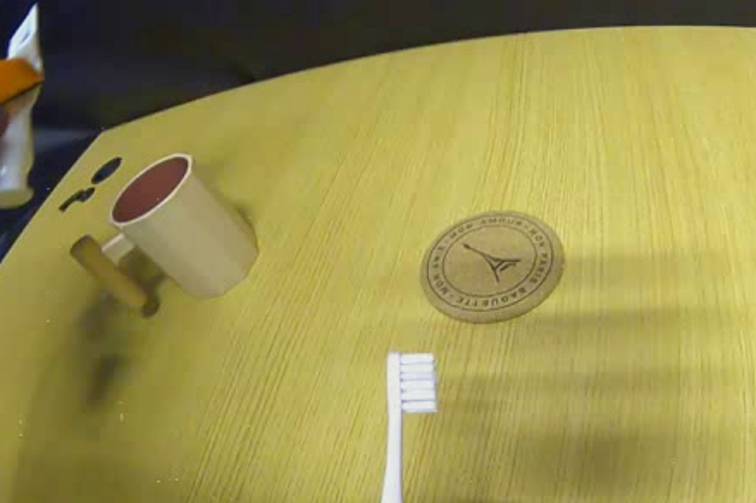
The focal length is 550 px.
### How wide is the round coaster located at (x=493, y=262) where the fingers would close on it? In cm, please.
9.2 cm

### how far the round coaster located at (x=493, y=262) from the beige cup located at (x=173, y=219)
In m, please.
0.224 m

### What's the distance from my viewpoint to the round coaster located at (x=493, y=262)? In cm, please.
35.0 cm

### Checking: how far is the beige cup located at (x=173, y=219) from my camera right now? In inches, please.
14.4 in

